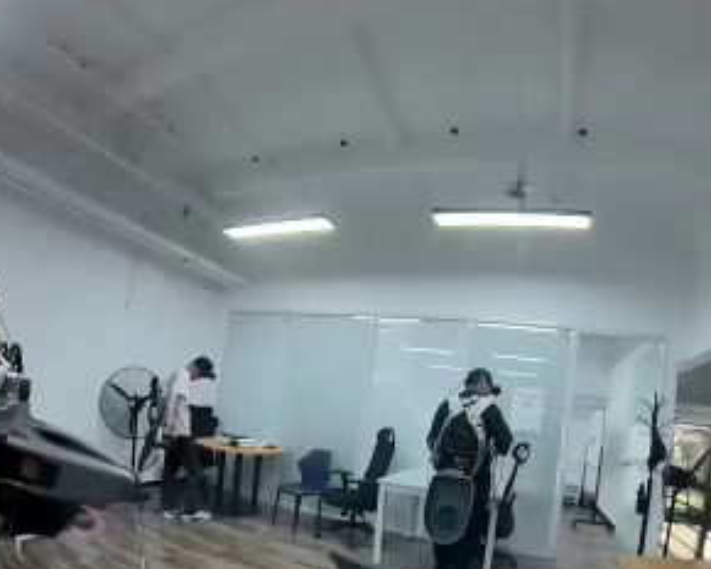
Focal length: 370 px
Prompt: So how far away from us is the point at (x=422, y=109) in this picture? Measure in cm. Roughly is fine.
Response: Approx. 311cm.

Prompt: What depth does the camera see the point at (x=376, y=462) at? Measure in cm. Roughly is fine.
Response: Approx. 330cm.

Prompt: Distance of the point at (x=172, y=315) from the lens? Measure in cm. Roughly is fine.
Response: Approx. 446cm.

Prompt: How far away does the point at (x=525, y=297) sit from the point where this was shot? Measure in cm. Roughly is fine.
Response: Approx. 361cm.

